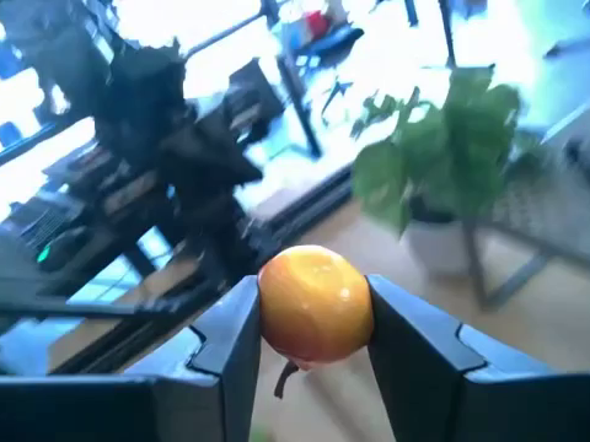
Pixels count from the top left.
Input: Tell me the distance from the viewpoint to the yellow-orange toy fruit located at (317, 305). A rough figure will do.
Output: 9 centimeters.
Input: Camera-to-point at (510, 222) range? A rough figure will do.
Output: 32 centimeters.
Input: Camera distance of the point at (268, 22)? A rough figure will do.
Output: 346 centimeters.
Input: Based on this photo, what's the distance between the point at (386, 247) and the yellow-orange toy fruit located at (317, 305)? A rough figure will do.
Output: 48 centimeters.
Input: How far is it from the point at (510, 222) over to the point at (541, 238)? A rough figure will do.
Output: 3 centimeters.
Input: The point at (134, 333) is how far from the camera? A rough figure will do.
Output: 59 centimeters.
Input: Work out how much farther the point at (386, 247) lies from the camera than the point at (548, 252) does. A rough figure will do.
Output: 26 centimeters.
